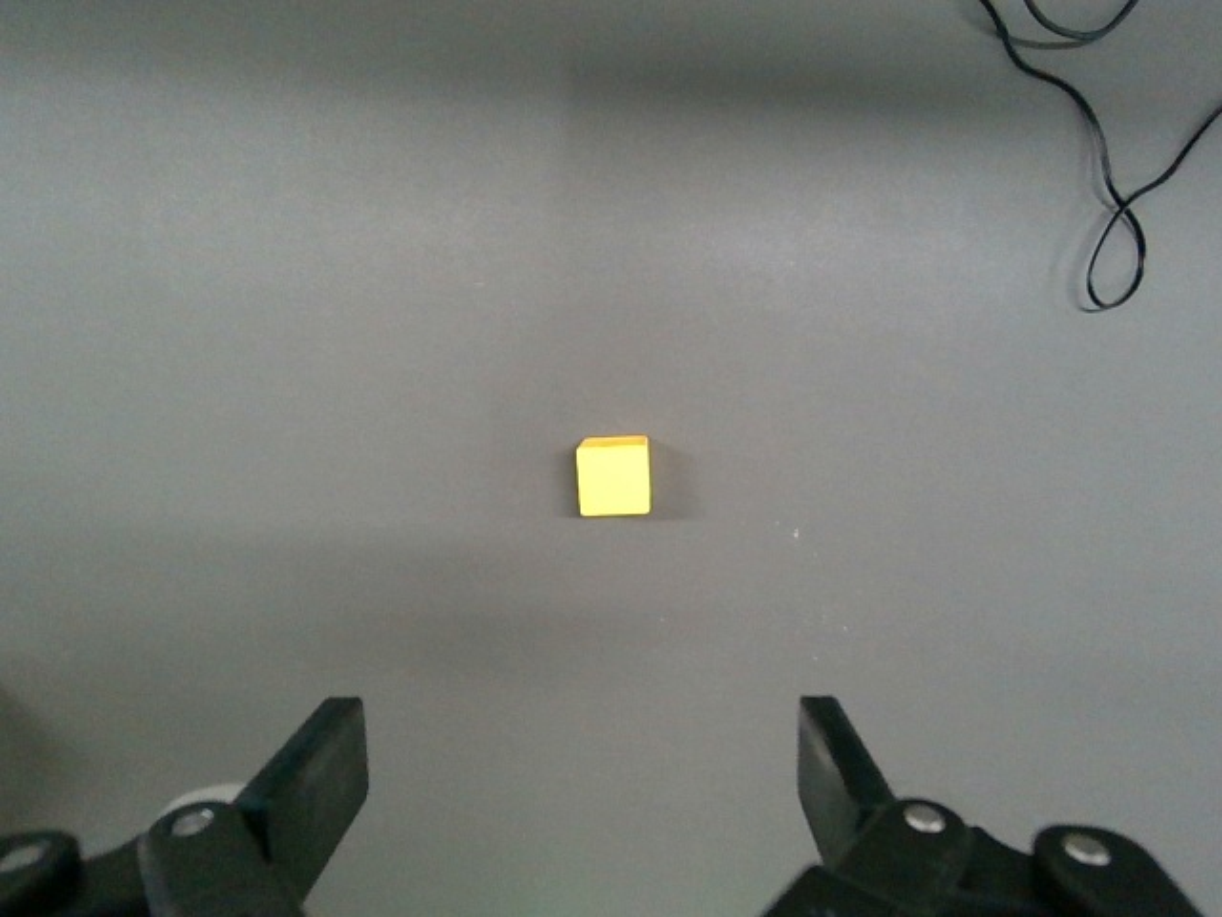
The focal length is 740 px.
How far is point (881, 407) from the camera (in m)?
0.561
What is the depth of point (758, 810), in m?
0.621
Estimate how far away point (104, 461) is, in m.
0.597
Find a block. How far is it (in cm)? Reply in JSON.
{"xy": [613, 463], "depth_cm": 52.4}
